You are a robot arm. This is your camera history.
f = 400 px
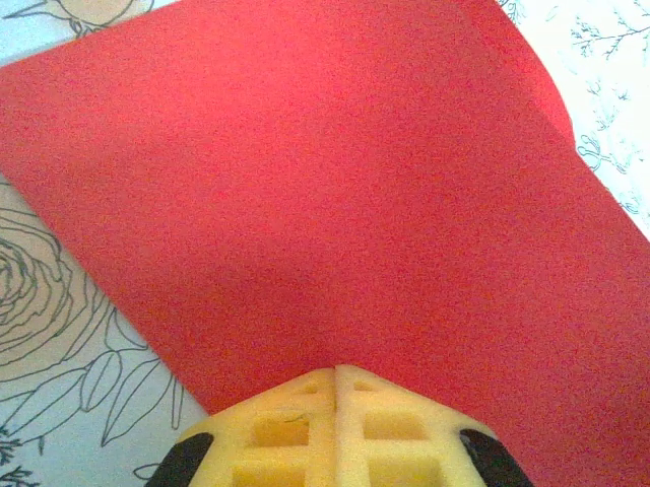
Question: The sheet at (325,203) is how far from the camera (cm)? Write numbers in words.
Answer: Nine centimetres

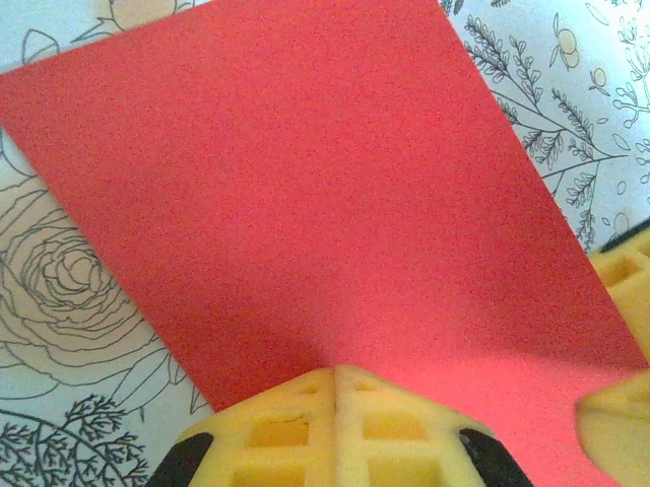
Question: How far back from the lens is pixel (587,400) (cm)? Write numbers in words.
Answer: Eight centimetres

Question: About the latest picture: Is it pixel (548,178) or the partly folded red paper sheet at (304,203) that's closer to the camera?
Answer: The partly folded red paper sheet at (304,203)

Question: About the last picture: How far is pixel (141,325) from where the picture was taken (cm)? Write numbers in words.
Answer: Eight centimetres

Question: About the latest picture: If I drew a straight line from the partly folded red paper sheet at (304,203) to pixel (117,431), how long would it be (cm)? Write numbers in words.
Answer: Six centimetres

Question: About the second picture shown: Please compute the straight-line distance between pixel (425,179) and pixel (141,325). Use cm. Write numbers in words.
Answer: Seven centimetres

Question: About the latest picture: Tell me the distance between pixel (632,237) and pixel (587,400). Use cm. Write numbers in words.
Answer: Six centimetres

